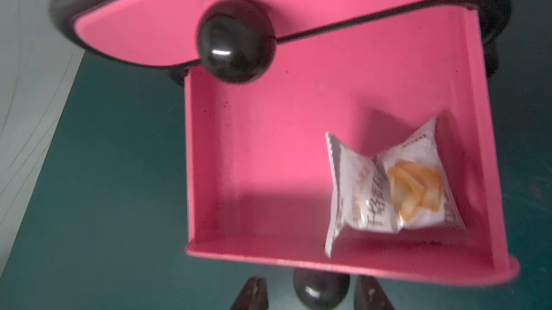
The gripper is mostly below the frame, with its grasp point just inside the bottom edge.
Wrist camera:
For the tool tip to get to the white biscuit-printed packet, move it 4 cm right, 0 cm up and 5 cm forward.
